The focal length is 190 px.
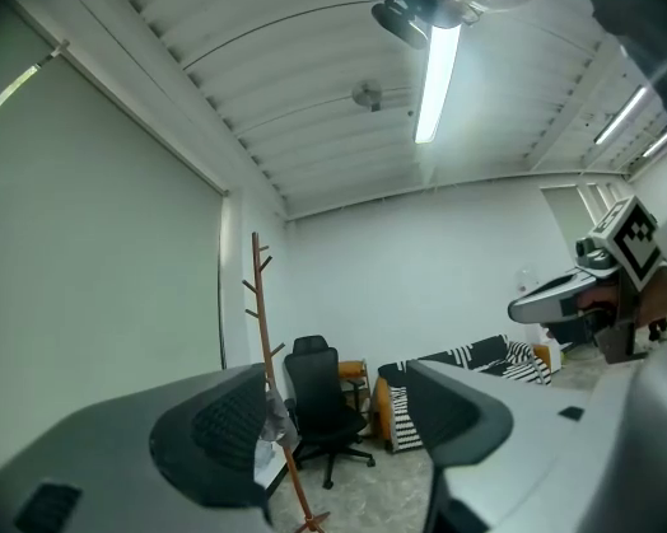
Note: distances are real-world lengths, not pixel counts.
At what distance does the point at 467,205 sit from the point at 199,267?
3.563 metres

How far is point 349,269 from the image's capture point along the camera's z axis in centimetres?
264.6

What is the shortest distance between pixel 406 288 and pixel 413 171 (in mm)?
1728

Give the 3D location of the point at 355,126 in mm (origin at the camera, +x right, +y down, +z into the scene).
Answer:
(227, -1497, 1775)

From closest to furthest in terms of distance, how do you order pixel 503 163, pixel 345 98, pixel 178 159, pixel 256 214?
pixel 178 159 → pixel 345 98 → pixel 256 214 → pixel 503 163

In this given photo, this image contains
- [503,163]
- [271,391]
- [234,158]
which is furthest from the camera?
[503,163]

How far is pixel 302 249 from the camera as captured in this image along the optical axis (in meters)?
2.875

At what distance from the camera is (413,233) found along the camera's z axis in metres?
2.623

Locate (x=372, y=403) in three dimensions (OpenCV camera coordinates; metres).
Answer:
(0.430, 1.570, 1.887)

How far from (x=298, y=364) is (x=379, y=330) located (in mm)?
1098

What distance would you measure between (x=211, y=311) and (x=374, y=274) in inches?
76.64

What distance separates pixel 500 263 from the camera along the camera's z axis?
2.244 m

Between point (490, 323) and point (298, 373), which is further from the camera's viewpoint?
point (490, 323)

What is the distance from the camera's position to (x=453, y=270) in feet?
7.762

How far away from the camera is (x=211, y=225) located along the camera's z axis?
1.636 meters

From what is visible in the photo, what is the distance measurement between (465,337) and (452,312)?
1.242 feet

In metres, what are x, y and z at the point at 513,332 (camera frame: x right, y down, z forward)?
(2.466, 0.918, 1.957)

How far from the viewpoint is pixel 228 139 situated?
151.8 cm

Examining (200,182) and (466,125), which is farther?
(466,125)

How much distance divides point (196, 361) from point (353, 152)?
259.9 centimetres

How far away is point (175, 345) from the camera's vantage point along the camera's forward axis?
1002 millimetres

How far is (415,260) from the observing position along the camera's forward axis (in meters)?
2.507

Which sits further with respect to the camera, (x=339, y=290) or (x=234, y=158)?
(x=339, y=290)
